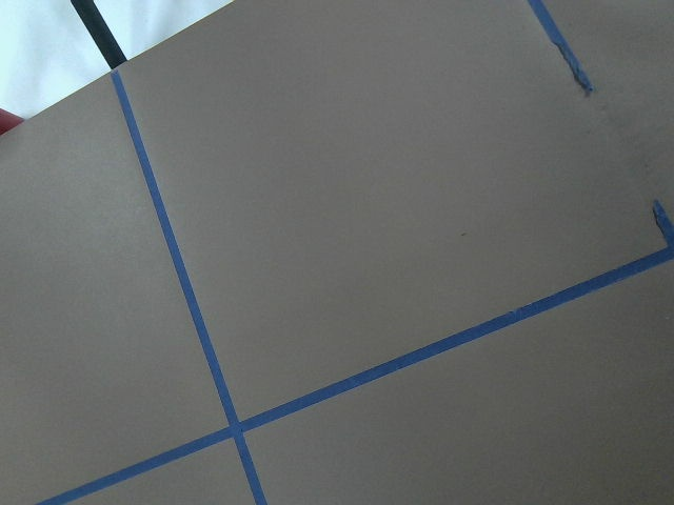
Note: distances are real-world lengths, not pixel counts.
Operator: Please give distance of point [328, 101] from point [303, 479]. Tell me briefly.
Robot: Straight-line distance, point [328, 101] to point [303, 479]: 343 millimetres.
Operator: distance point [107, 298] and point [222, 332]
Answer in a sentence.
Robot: Point [222, 332] lies at a distance from point [107, 298] of about 131 millimetres.
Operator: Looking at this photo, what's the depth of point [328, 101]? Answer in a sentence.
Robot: In this image, the depth of point [328, 101] is roughly 463 millimetres.
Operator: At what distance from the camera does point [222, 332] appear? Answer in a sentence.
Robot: From where the picture was taken, point [222, 332] is about 460 millimetres away.
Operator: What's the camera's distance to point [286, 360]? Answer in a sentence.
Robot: Measured from the camera, point [286, 360] is 443 millimetres away.
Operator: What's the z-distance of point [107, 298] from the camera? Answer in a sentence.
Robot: Point [107, 298] sits 493 millimetres from the camera.
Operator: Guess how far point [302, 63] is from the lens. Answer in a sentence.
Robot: From the lens, point [302, 63] is about 473 millimetres away.
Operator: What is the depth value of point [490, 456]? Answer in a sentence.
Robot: The distance between the camera and point [490, 456] comes out to 395 millimetres.
